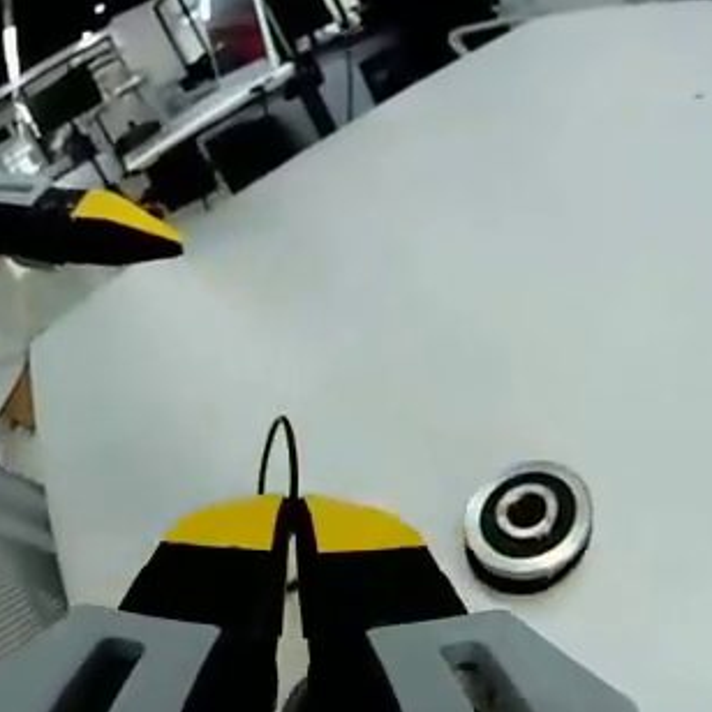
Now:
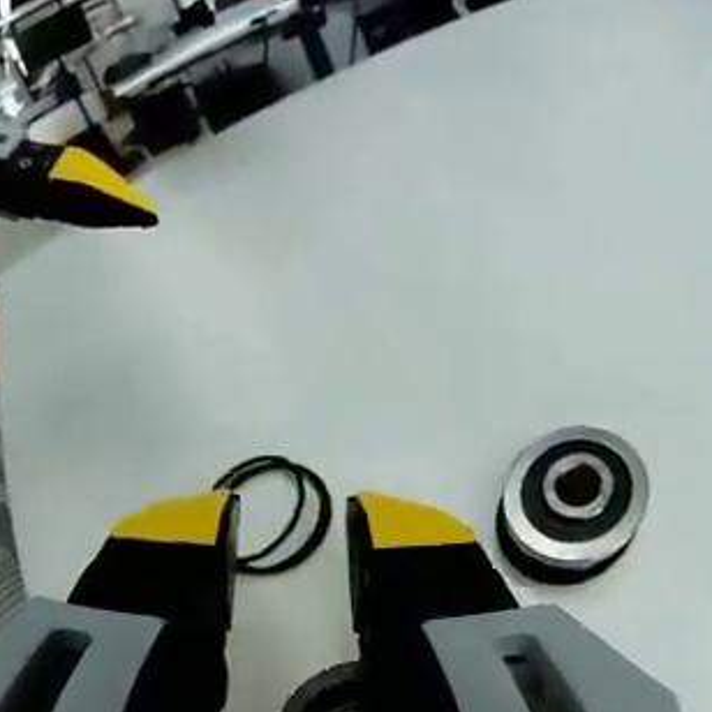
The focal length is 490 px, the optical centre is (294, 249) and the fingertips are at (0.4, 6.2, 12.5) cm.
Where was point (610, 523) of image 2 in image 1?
[555, 542]
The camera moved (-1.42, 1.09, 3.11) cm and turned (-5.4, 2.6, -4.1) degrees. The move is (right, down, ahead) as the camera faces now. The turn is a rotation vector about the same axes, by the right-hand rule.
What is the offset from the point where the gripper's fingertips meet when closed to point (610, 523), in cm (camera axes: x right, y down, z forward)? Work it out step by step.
Match in image 1: (555, 542)
Lens distortion: too large to triangulate
Estimated depth ≈ 9.0 cm
Right of the camera ≈ 7.9 cm
Down from the camera ≈ 6.9 cm
Offset = (right, down, depth) − fingertips = (7.9, 6.9, 9.0) − (0.4, 6.2, 12.5) = (7.5, 0.7, -3.5) cm
Would the fingertips close on that exact spot? no
